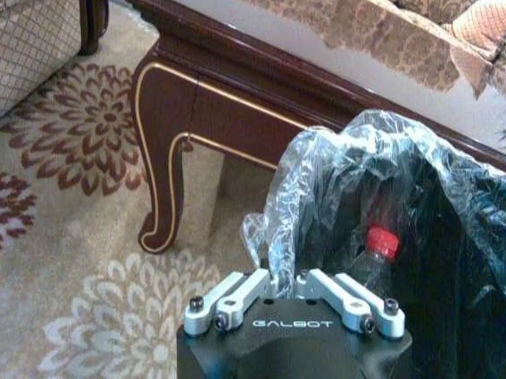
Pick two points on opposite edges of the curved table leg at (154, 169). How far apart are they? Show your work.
Actual span ≈ 39.3 cm
Opposite edges: (145, 250), (167, 66)
Span in pixels = √((167 - 145)² + (250 - 66)²) = 185 px
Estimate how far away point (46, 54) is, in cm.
90.4
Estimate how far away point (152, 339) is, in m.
0.636
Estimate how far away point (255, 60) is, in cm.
50.1
